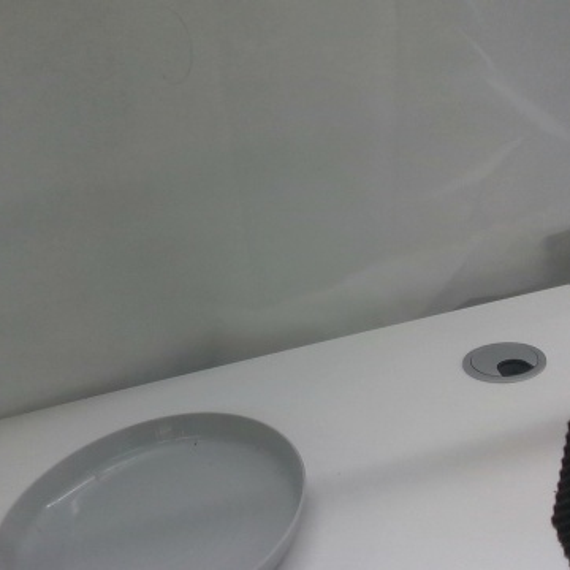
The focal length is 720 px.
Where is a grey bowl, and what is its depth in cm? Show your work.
Position in the image: (154, 491)
Endpoints: (26, 491), (303, 491)
Size in the image = 303 − 26 = 277 px
Real size ≈ 18.1 cm
Distance = focal length × real size ÷ size in the image = 720 × 18.1 ÷ 277 = 47.0 cm
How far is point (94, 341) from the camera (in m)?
0.614
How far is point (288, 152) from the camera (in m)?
0.584
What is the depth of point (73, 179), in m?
0.564
